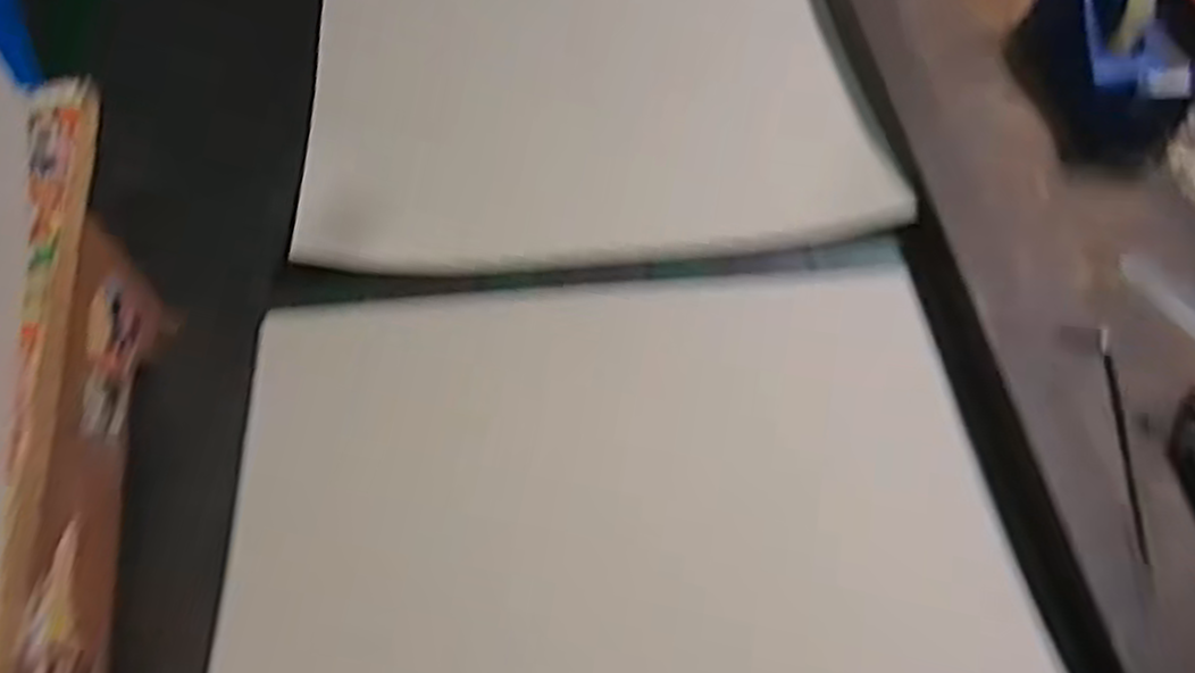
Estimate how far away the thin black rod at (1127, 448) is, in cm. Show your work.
Endpoints: (1102, 329), (1147, 569)
True size ~ 15.3 cm
Apparent size = sqrt((1147 - 1102)**2 + (569 - 329)**2) = 244 px
Focal length ~ 880 px
Depth = focal length * true size / apparent size = 880 * 15.3 / 244 = 55.2 cm
